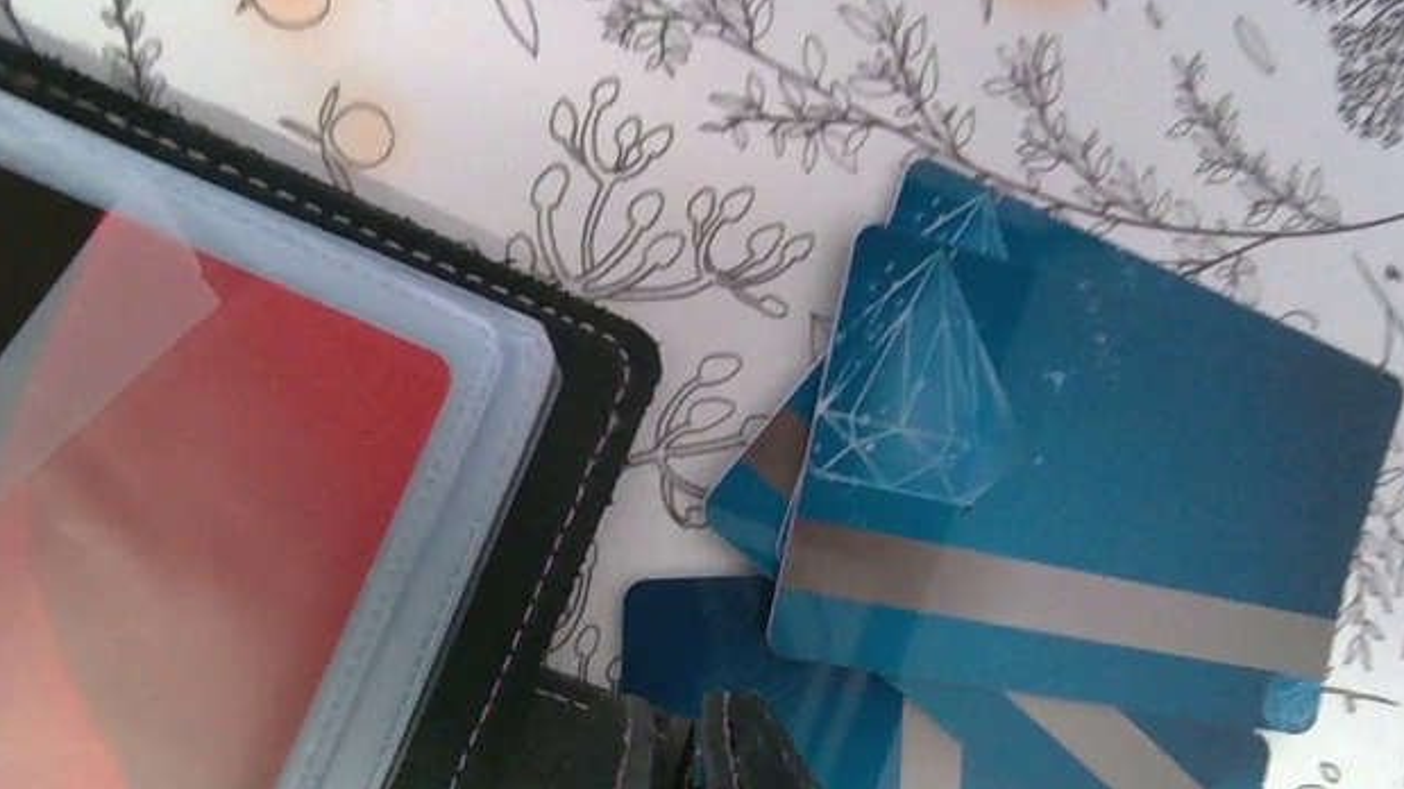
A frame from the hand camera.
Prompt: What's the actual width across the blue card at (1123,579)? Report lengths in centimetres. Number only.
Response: 5.8

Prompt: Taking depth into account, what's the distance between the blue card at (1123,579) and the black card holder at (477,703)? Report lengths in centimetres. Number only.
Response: 8.6

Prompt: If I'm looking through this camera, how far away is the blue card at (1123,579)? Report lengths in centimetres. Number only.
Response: 13.0

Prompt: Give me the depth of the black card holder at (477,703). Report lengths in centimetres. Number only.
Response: 10.9

